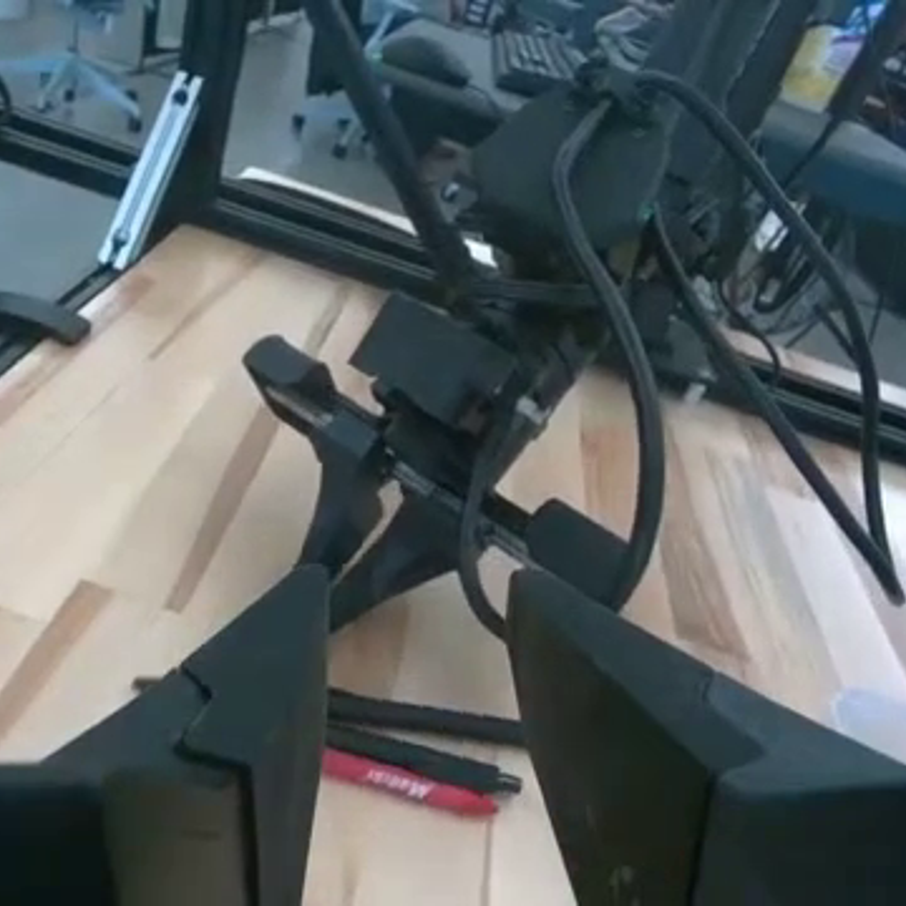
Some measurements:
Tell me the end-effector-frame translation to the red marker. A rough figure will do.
Left 0.01 m; down 0.15 m; forward 0.14 m.
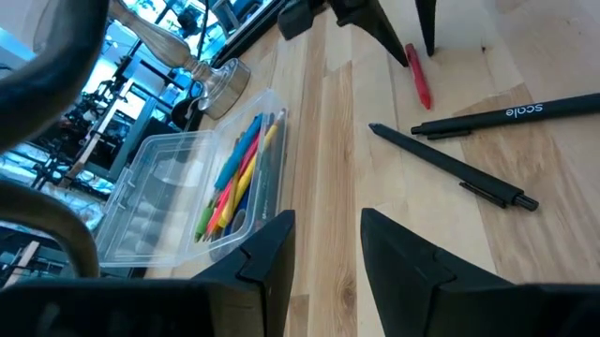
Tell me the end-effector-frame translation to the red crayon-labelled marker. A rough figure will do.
Right 0.09 m; up 0.04 m; forward 0.16 m.
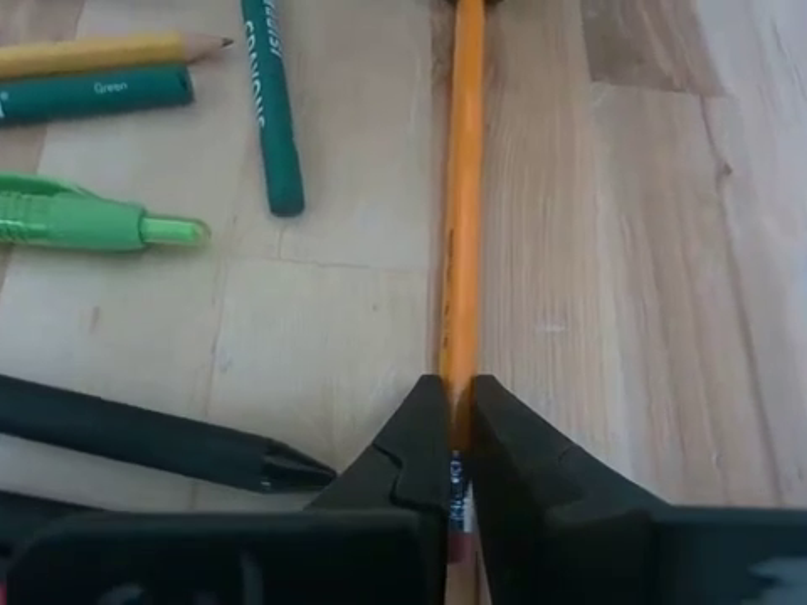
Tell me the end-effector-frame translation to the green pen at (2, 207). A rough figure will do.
Left 0.09 m; up 0.04 m; forward 0.01 m.
